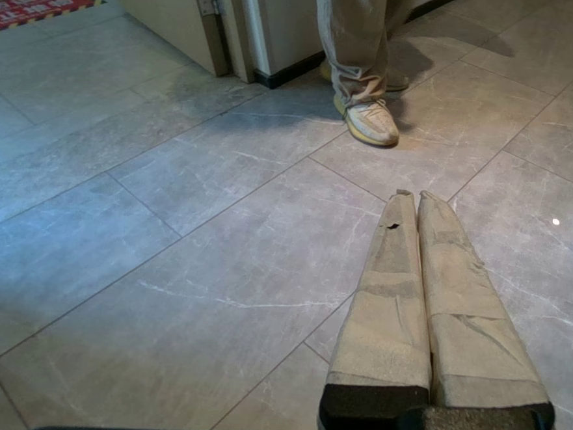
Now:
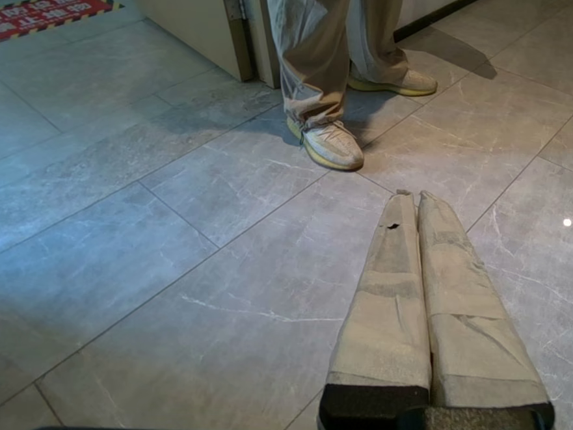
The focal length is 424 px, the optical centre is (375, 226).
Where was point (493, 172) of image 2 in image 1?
[457, 165]
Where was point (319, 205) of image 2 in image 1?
[283, 196]
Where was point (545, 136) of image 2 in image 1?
[512, 131]
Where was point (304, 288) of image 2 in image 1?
[261, 275]
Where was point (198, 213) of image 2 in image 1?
[163, 203]
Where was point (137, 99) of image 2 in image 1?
[112, 93]
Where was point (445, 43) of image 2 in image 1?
[421, 41]
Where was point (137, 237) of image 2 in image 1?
[101, 225]
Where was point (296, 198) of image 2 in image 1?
[261, 189]
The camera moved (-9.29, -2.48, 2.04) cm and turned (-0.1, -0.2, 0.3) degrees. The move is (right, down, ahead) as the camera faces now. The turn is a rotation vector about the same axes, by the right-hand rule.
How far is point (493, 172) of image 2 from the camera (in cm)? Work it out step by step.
In image 1: (457, 165)
Lens distortion: small
Without the rotation = (457, 165) rotated by (0.1, 0.2, -0.3) degrees = (458, 164)
Parallax in x = 458 - 493 = -35 px
Pixels from centre = 458 - 375 = 83 px
Depth = (focal length × move right - pixels from centre × move ahead) / parallax = (424 × (-9.29) - 83 × 2.04) / (-35) = (-3938.96 - 169.32) / (-35) = -4108.28 / (-35) = 117.4 cm
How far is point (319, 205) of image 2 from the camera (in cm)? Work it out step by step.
In image 1: (283, 196)
Lens distortion: small
Without the rotation = (283, 196) rotated by (0.1, 0.2, -0.3) degrees = (284, 196)
Parallax in x = 284 - 319 = -35 px
Pixels from centre = 284 - 375 = -91 px
Depth = (focal length × move right - pixels from centre × move ahead) / parallax = (424 × (-9.29) - (-91) × 2.04) / (-35) = (-3938.96 - (-185.64)) / (-35) = -3753.32 / (-35) = 107.2 cm
